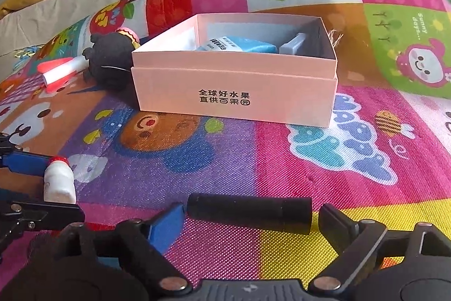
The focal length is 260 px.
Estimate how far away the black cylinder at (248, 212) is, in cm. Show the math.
Actual size ≈ 1.7 cm
Edge pixels: (248, 227), (250, 196)
Size in the image = √((250 - 248)² + (227 - 196)²) = 31 px
Depth = focal length · actual size / size in the image = 260 · 1.7 / 31 = 14.3 cm
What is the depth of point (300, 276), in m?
0.128
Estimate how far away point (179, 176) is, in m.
0.191
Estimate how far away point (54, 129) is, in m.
0.244
